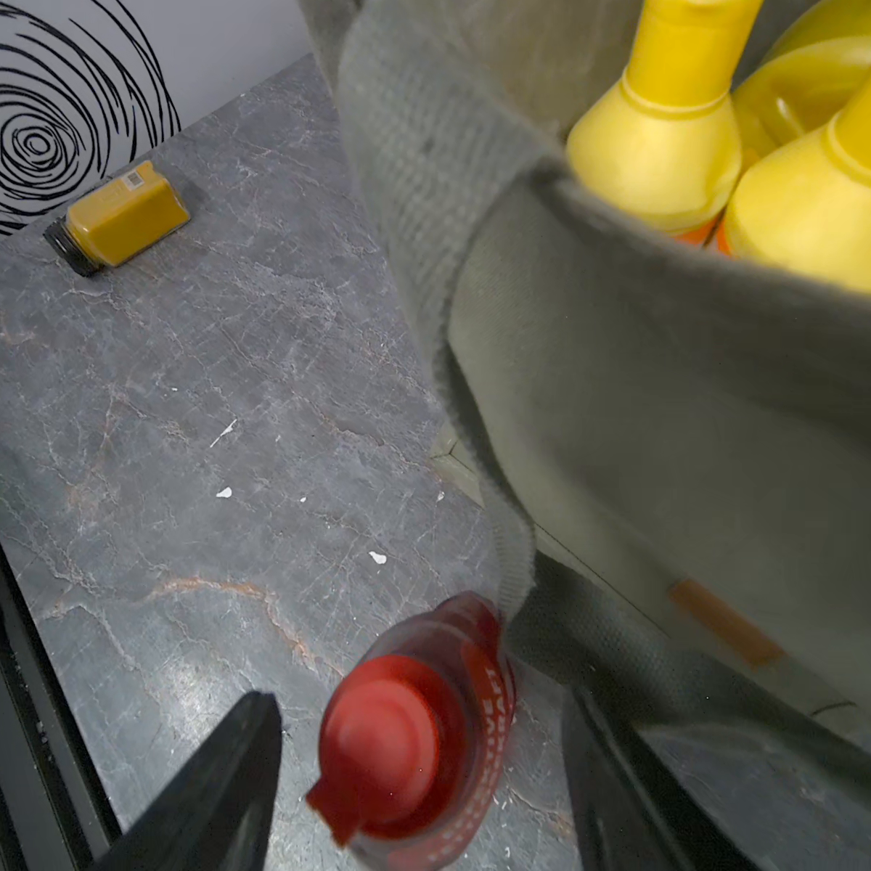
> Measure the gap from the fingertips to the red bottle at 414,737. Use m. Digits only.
0.008
